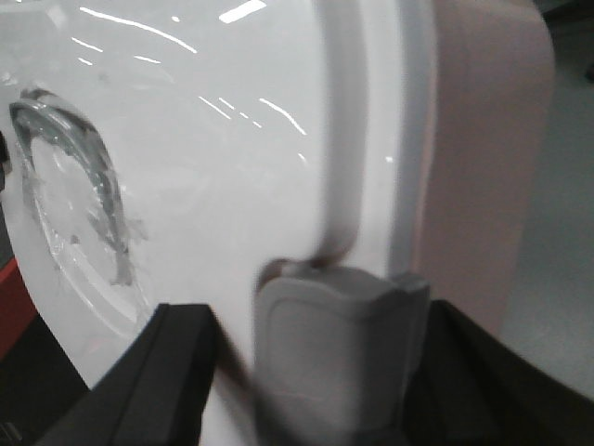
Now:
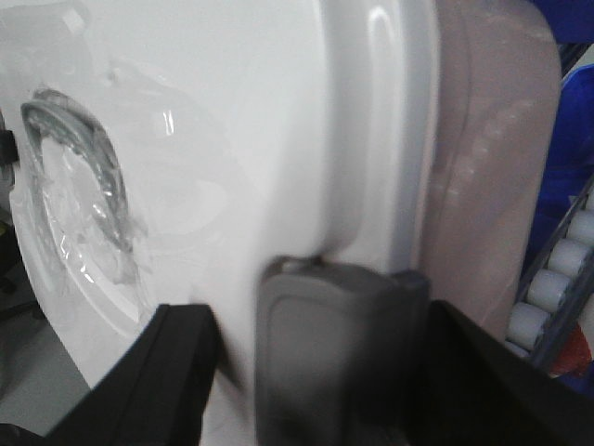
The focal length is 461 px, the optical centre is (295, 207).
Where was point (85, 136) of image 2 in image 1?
[77, 136]
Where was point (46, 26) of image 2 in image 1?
[38, 27]
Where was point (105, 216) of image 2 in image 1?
[99, 218]
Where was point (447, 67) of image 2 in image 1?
[443, 68]
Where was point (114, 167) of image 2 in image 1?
[108, 168]
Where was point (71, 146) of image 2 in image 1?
[61, 146]
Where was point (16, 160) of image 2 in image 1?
[6, 160]
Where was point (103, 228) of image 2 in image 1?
[97, 229]
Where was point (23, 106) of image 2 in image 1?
[11, 106]
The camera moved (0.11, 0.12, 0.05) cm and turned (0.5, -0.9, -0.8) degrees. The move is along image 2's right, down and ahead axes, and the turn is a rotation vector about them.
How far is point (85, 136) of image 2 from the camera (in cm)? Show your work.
Same point in image 1: (77, 136)
Lens distortion: small
With the camera's turn undone = (77, 136) rotated by (-0.5, 0.9, 0.8) degrees = (87, 138)
Shift in x = 87 - 85 = 2 px, too small to triangulate
Depth by eye ~ 14.9 cm
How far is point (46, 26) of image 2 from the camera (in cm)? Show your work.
Same point in image 1: (38, 27)
Lens distortion: small
With the camera's turn undone = (38, 27) rotated by (-0.5, 0.9, 0.8) degrees = (51, 30)
Shift in x = 51 - 46 = 5 px, too small to triangulate
Depth by eye ~ 15.0 cm
